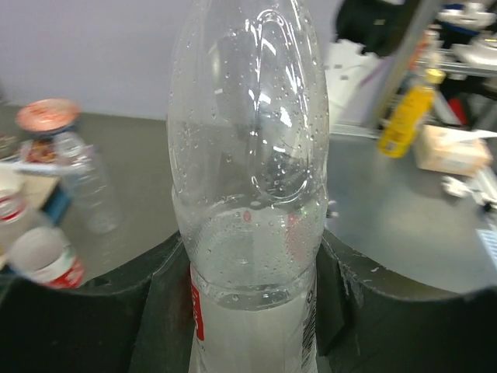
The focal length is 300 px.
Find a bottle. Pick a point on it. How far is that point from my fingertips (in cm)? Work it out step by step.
Where the fingertips would meet: at (254, 226), depth ~ 14.9 cm
Bottle: at (85, 182), depth ~ 45.6 cm
Ahead = object depth - fingertip depth = 45.6 - 14.9 = 30.7 cm
Right of the fingertips ~ -25.3 cm
Down from the fingertips ~ -2.6 cm
Total distance = sqrt(ahead**2 + right**2 + down**2) = sqrt(30.7**2 + (-25.3)**2 + (-2.6)**2) = 39.9 cm
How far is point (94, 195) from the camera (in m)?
0.481
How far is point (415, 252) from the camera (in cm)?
59.6
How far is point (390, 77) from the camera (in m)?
0.727
